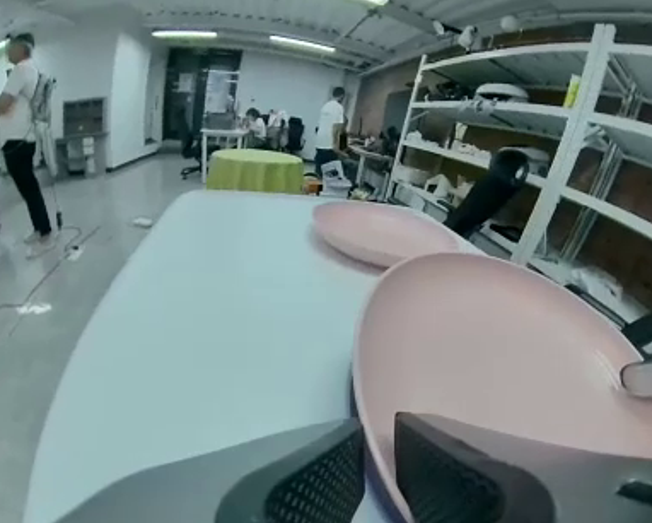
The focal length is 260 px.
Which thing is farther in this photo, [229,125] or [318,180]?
[229,125]

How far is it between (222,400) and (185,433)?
0.032 metres

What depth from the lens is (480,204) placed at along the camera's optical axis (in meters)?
1.189

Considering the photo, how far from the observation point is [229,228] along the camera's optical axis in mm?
413

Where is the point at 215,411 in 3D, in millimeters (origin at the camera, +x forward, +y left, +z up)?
(152, 76, -95)

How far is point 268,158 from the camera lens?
1.679m

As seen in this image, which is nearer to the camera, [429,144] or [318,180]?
[429,144]

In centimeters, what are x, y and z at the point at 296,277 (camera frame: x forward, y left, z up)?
(30.6, 3.5, -1.9)

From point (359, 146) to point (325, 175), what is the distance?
211.3 cm

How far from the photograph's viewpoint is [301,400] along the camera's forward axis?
0.165 metres

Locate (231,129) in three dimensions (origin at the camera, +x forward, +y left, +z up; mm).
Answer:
(3602, 1424, 1917)

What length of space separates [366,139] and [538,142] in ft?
13.126

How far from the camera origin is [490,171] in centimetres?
105.9

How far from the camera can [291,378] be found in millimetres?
182

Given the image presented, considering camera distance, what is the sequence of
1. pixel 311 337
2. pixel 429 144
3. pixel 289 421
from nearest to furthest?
pixel 289 421, pixel 311 337, pixel 429 144

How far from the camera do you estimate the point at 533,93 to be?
1.605 meters

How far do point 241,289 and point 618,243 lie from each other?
211.6 cm

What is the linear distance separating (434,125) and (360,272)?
11.445 feet

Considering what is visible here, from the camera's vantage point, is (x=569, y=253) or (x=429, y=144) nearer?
(x=569, y=253)

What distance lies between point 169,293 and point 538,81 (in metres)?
2.687

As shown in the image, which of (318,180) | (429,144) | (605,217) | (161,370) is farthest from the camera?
(318,180)

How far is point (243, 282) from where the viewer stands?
11.20 inches

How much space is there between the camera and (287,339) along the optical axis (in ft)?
0.714
